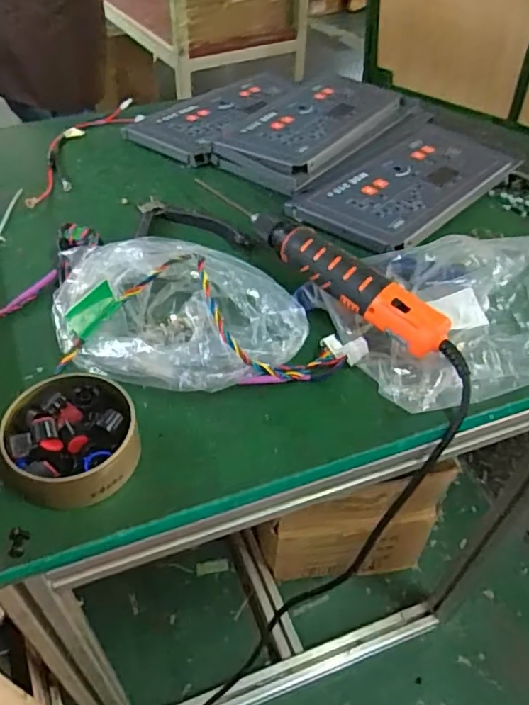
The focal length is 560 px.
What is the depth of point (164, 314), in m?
0.46
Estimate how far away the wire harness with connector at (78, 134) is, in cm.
78.1
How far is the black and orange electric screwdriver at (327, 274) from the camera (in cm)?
54.6
